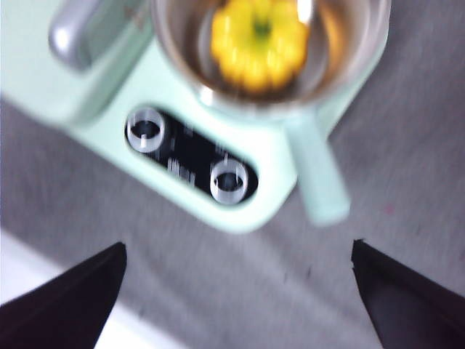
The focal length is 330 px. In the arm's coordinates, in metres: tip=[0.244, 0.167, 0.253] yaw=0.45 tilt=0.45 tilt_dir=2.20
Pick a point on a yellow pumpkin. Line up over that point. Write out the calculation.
Yellow pumpkin: at (260, 42)
Going straight down, the gripper lands at: (254, 220)
Error right in the picture: about 0.005 m
Error up in the picture: about 0.135 m
Picture right, in the arm's axes = (cos(yaw), sin(yaw)) = (cos(0.45), sin(0.45)) = (0.900, 0.435)
Picture up, in the arm's axes = (-sin(yaw), cos(yaw)) = (-0.435, 0.900)
Move = error right * picture right + error up * picture up = 0.005 * (0.900, 0.435) + 0.135 * (-0.435, 0.900) = (-0.054, 0.124) m
New position = tip + move = (0.244, 0.167) + (-0.054, 0.124) = (0.190, 0.291) m
Distance to move = sqrt((-0.054)^2 + 0.124^2) = 0.135 m
Lined up before moving (within 0.02 m)? 0.135 >= 0.02, so no
